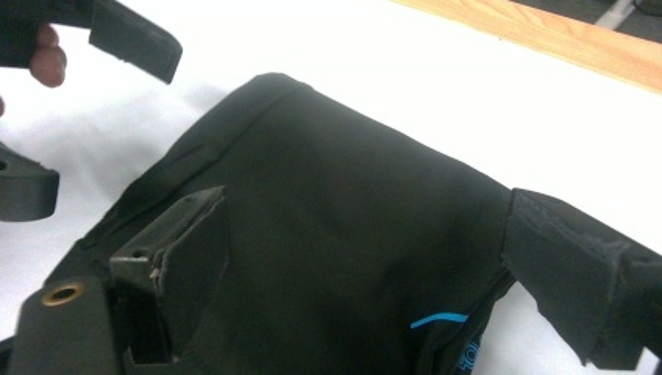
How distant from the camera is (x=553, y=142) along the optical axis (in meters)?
0.212

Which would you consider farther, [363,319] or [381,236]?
[381,236]

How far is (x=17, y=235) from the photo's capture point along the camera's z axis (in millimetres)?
207

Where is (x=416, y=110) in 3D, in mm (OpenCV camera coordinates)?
(60, -54, 238)

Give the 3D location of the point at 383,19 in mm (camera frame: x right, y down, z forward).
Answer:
(48, -152, 306)

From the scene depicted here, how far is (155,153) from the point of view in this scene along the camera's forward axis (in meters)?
0.235

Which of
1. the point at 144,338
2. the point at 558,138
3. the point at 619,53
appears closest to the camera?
the point at 144,338

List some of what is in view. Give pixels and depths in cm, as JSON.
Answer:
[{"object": "cloth", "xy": [336, 235], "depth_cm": 17.9}]

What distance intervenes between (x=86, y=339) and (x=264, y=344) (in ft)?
0.348

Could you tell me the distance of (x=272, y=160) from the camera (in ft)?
0.617

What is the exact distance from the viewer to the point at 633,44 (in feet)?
0.956

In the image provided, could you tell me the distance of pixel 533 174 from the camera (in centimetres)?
19.9

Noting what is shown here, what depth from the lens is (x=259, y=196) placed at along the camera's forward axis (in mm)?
178

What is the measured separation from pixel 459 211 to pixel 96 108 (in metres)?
0.282

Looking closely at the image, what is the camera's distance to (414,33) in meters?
0.290

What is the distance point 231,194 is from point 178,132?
102 millimetres

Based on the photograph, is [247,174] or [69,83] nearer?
[247,174]
